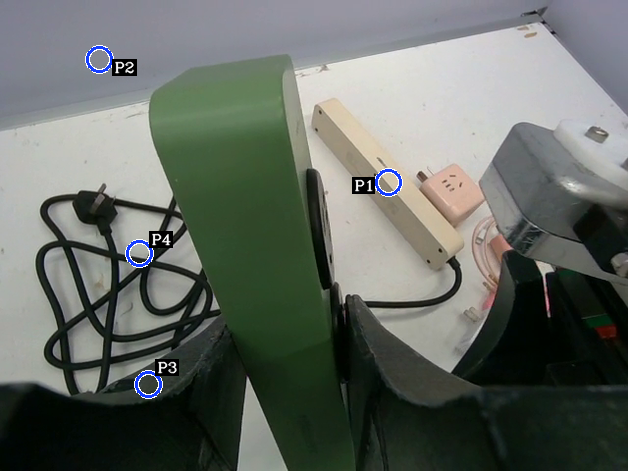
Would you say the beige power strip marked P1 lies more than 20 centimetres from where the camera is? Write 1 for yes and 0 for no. 1
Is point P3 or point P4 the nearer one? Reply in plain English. In this photo, of point P3 and point P4, the one closer to the camera is point P3.
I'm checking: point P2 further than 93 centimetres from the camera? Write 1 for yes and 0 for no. 0
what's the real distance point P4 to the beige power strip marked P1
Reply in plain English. Taking depth into account, point P4 and the beige power strip marked P1 are 28.5 centimetres apart.
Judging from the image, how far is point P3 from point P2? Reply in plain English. distance from point P3 to point P2 is roughly 51.9 centimetres
